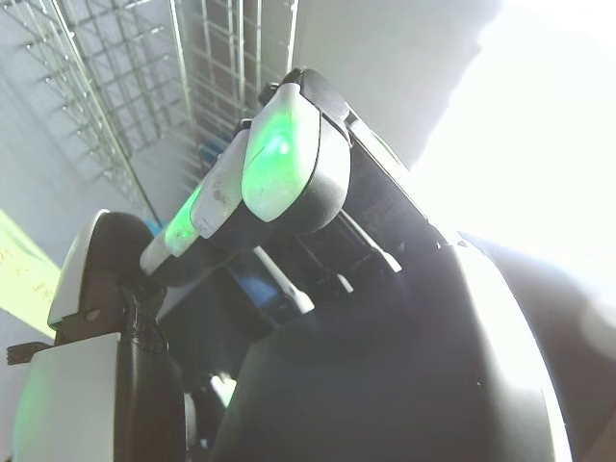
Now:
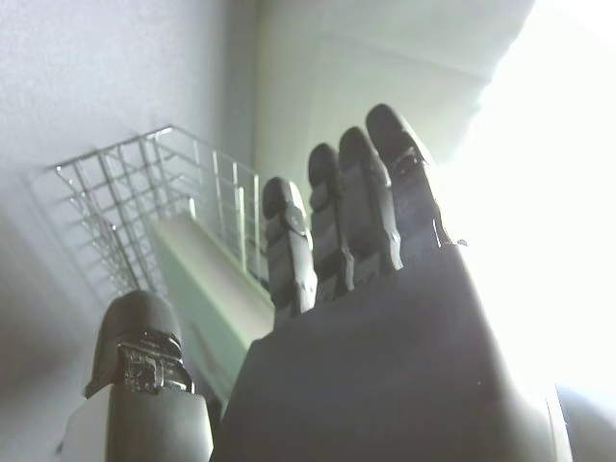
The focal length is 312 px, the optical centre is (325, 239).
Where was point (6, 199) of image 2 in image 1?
out of view
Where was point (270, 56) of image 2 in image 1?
out of view
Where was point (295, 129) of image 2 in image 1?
out of view
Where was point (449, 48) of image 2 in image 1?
out of view
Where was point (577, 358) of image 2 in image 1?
[576, 238]
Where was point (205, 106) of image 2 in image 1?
out of view
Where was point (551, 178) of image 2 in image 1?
out of view
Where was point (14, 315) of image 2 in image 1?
out of view
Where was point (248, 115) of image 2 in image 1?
out of view
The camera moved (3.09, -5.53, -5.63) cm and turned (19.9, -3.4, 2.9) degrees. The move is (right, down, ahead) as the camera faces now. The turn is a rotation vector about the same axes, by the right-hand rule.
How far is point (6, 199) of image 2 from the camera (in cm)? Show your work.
In image 1: out of view, so can't triangulate
Depth by eye ≈ 23.7 cm
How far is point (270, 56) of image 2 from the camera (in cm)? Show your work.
In image 1: out of view, so can't triangulate
Depth by eye ≈ 37.5 cm
